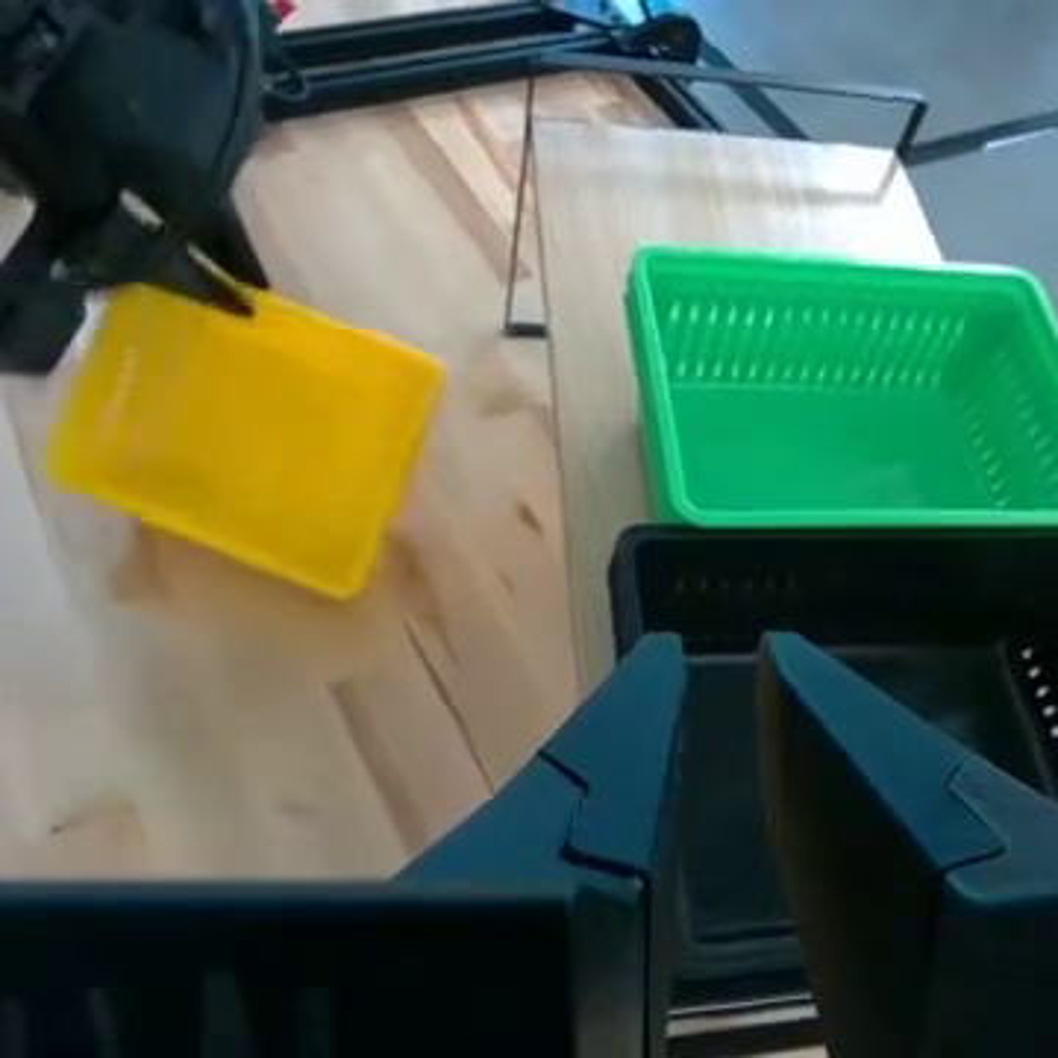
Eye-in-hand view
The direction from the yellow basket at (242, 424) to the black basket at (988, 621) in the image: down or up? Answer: down
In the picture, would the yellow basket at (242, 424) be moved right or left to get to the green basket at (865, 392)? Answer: right
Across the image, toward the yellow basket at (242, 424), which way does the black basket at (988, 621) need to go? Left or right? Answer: left
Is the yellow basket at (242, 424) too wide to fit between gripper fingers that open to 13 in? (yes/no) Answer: no
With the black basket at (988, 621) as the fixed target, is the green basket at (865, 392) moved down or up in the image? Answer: down
